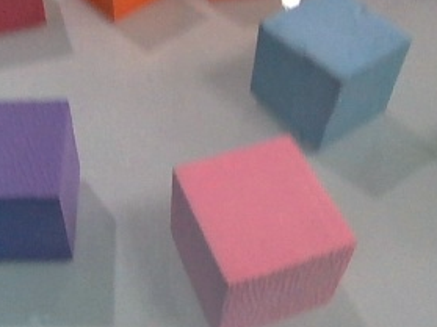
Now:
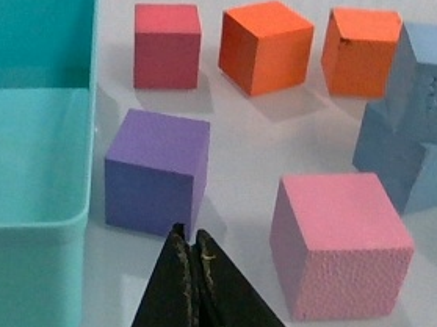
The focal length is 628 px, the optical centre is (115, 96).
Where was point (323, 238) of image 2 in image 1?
[242, 260]
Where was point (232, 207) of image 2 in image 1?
[118, 190]
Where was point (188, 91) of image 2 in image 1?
[37, 28]
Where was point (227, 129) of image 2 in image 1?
[94, 77]
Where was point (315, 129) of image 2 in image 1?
[198, 50]
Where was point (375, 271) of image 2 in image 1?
[311, 277]
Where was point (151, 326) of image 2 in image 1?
on the gripper
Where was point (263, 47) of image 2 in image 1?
out of view
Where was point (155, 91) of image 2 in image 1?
out of view
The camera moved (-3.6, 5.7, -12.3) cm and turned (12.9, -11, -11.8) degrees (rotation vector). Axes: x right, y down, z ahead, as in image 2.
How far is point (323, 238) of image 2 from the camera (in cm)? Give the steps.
In image 1: (242, 260)
Lens distortion: small
With the camera's turn undone = (242, 260) rotated by (-12.9, 11, 11.8) degrees = (334, 479)
Disparity in y = 479 - 238 = 241 px
Pixels from centre = 479 - 96 = 383 px
Depth = (focal length * move down - pixels from centre * move ahead) / disparity = (628 * 5.7 - 383 * (-12.3)) / 241 = (3579.6 - (-4710.9)) / 241 = 8290.5 / 241 = 34.4 cm
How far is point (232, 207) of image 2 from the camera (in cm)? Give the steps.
In image 1: (118, 190)
Lens distortion: small
With the camera's turn undone = (118, 190) rotated by (-12.9, 11, 11.8) degrees = (207, 356)
Disparity in y = 356 - 207 = 149 px
Pixels from centre = 356 - 96 = 260 px
Depth = (focal length * move down - pixels from centre * move ahead) / disparity = (628 * 5.7 - 260 * (-12.3)) / 149 = (3579.6 - (-3198)) / 149 = 6777.6 / 149 = 45.5 cm
